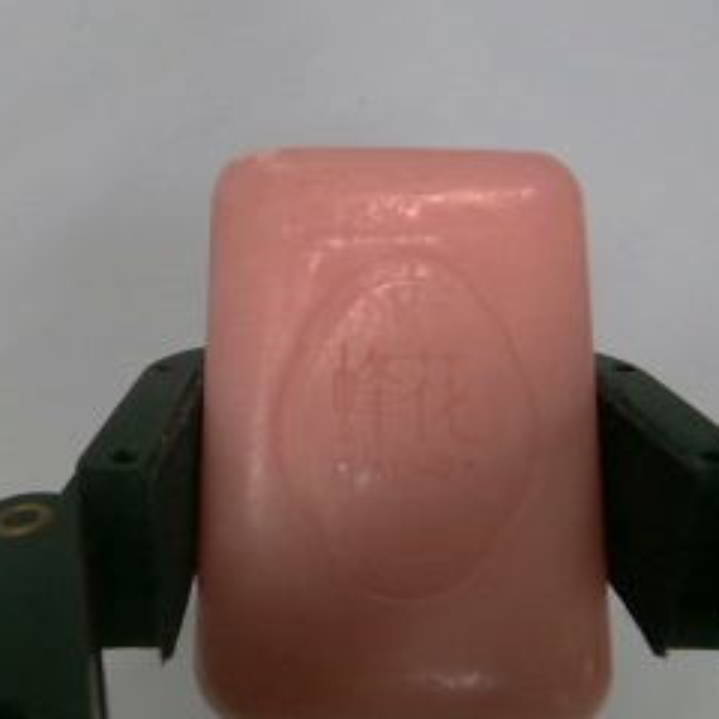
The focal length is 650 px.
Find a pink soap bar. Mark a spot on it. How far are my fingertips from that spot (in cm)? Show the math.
Where the fingertips would meet: pixel (373, 403), depth ≈ 11.4 cm
Pink soap bar: pixel (402, 591), depth ≈ 7.8 cm
Ahead = object depth - fingertip depth = 7.8 - 11.4 = -3.6 cm
Right of the fingertips ≈ 0.1 cm
Down from the fingertips ≈ 2.0 cm
Straight-line distance = sqrt(ahead^2 + right^2 + down^2) = sqrt((-3.6)^2 + 0.1^2 + 2.0^2) = 4.1 cm
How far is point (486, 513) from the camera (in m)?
0.079
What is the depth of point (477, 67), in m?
0.176
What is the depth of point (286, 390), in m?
0.080
